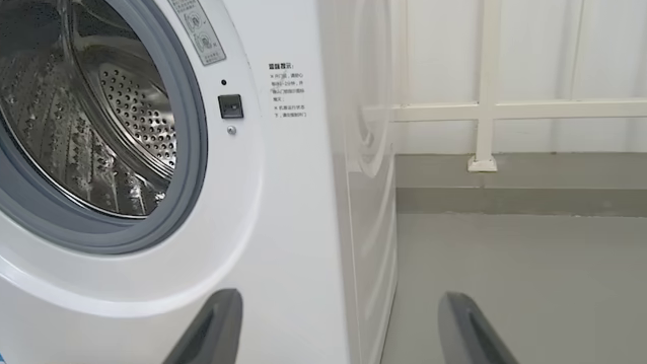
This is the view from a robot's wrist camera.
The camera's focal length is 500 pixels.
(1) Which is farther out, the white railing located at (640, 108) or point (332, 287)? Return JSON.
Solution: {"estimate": "white railing located at (640, 108)"}
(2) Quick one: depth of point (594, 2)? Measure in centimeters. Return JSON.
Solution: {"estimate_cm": 112.7}
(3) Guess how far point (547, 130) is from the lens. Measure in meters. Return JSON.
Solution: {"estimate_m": 1.308}
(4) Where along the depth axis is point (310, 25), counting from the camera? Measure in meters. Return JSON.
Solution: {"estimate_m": 0.412}
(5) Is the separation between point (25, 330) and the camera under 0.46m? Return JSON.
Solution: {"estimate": false}
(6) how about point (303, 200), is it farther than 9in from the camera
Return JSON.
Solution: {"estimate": true}
